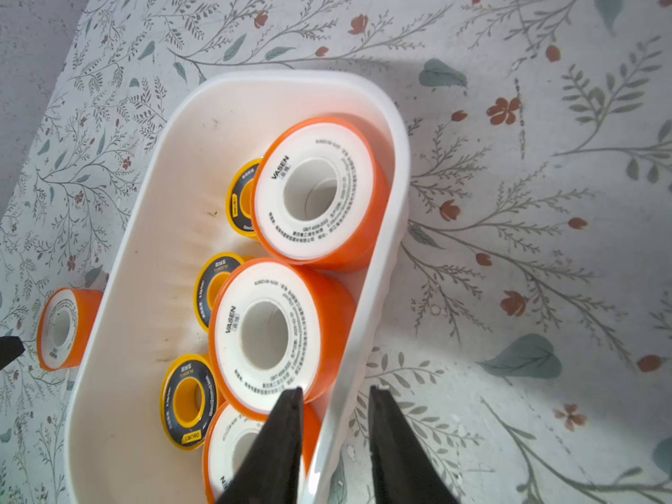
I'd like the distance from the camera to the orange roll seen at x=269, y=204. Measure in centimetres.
15.2 cm
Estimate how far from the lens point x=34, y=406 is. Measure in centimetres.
30.6 cm
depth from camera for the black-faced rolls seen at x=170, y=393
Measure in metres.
0.200 m
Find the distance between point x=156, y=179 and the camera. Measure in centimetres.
17.6 cm
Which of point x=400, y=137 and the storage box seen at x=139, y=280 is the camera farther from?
The storage box seen at x=139, y=280
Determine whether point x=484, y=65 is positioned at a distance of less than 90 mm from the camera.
No
